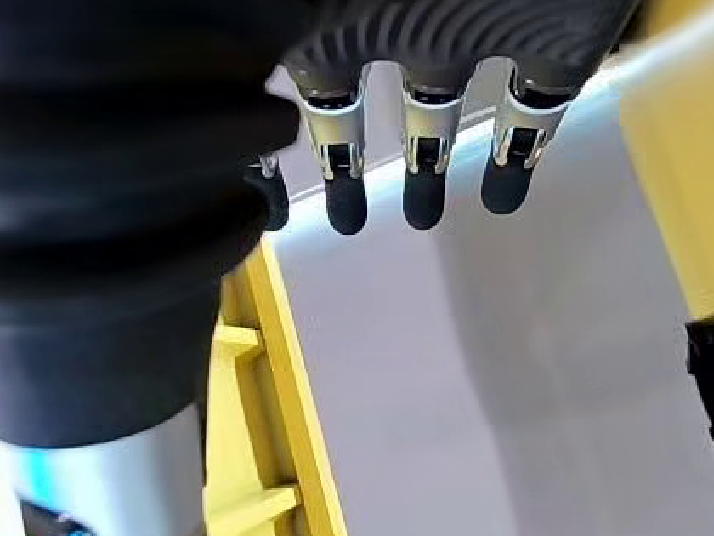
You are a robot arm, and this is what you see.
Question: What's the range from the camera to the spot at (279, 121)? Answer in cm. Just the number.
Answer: 6.3

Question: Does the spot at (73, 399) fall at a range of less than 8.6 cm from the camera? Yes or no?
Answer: yes

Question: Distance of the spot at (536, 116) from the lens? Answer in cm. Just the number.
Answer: 13.9

